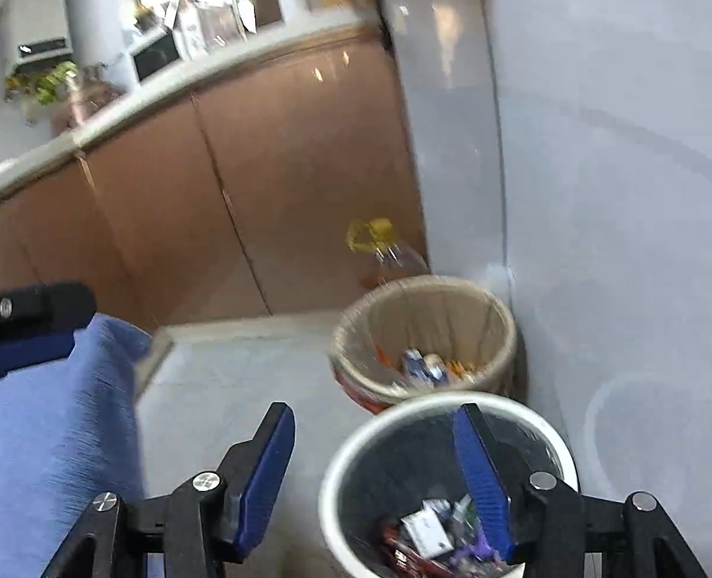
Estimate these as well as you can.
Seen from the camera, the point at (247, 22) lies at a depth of 96 centimeters.
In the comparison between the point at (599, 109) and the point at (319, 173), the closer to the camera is the point at (599, 109).
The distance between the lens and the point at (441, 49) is 44 centimeters.
